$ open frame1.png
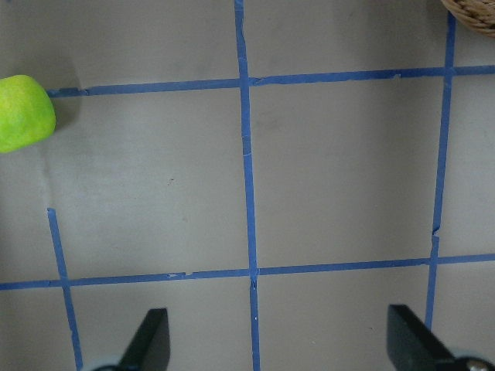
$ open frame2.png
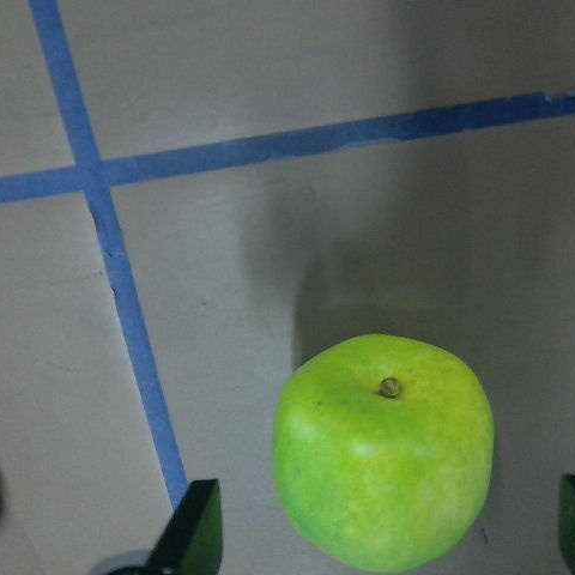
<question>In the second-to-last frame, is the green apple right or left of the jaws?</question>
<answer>left</answer>
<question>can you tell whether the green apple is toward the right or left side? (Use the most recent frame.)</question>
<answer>right</answer>
